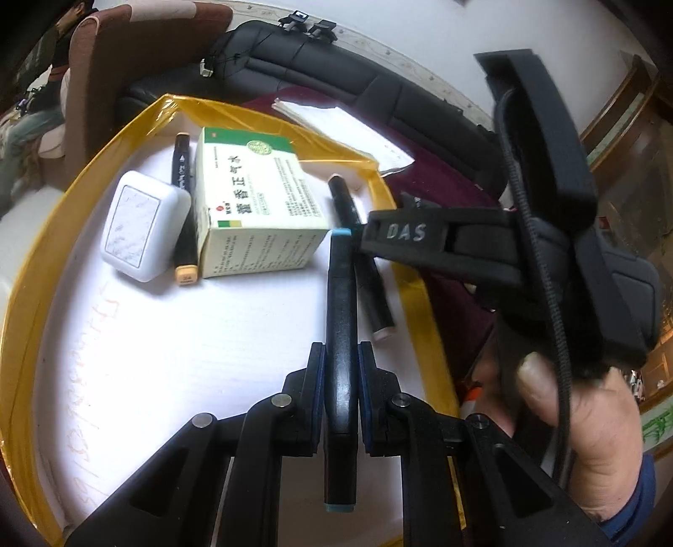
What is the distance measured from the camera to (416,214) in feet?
0.259

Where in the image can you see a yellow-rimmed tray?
[63, 202]

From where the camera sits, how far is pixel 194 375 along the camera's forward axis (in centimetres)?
10.1

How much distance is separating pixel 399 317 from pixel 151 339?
0.156 metres

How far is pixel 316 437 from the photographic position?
6.7 cm

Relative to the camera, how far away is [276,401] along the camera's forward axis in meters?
0.076

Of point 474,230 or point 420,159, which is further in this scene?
point 420,159

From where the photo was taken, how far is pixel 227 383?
10.8 centimetres

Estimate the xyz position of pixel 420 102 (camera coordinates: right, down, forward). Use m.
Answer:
(0.415, -0.915, 1.011)

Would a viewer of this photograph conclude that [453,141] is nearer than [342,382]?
No

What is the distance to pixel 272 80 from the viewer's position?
2.935ft

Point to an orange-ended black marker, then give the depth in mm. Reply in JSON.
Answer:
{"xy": [187, 245], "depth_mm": 117}

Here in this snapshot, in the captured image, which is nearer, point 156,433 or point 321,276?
point 156,433

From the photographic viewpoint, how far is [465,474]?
0.172 feet

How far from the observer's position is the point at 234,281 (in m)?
0.137

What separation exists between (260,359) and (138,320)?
6.7 cm

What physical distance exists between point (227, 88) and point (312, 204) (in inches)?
48.83

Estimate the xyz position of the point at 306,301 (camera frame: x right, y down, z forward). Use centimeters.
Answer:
(-1.9, 1.0, 15.5)

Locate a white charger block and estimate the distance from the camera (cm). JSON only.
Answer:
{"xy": [140, 224], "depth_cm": 8.8}

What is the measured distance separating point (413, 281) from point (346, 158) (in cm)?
13.7

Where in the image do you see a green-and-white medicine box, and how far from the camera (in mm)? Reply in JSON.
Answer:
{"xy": [256, 210], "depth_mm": 119}
